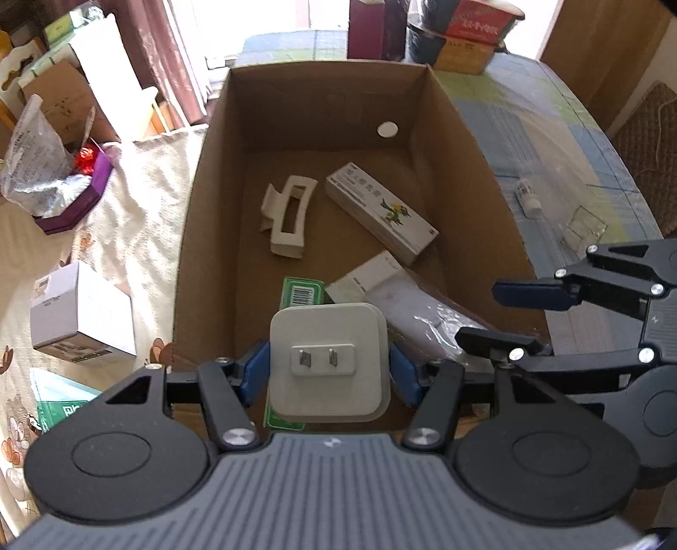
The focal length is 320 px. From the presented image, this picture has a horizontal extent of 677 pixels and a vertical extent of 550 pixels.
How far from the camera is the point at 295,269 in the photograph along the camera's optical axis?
0.307 meters

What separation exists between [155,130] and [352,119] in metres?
1.205

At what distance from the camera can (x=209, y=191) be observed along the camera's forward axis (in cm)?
22.1

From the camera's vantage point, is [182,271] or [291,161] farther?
[291,161]

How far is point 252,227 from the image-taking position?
1.062 ft

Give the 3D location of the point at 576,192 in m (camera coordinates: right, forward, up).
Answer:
(0.391, 0.379, 0.125)

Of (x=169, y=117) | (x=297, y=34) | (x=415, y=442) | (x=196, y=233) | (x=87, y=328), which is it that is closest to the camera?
(x=415, y=442)

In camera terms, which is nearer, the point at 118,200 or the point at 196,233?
the point at 196,233

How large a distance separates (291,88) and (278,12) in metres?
1.625

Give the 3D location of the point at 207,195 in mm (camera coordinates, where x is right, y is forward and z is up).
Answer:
(-91, 215, 55)

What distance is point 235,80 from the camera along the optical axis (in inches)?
10.61

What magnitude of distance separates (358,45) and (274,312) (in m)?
0.442

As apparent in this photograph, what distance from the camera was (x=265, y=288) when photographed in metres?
0.297

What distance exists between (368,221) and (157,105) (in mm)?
1305

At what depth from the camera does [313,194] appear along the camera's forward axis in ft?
1.132

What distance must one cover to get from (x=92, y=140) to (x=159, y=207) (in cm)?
40.3

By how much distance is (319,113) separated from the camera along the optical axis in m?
0.322

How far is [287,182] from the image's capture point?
1.052 feet

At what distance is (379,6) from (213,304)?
457 millimetres

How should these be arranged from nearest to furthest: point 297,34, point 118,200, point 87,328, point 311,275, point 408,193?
1. point 311,275
2. point 408,193
3. point 87,328
4. point 297,34
5. point 118,200

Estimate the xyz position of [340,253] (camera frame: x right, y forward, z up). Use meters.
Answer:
(0.009, 0.316, 0.018)

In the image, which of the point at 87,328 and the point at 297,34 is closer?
the point at 87,328

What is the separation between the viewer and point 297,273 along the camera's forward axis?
1.000 ft
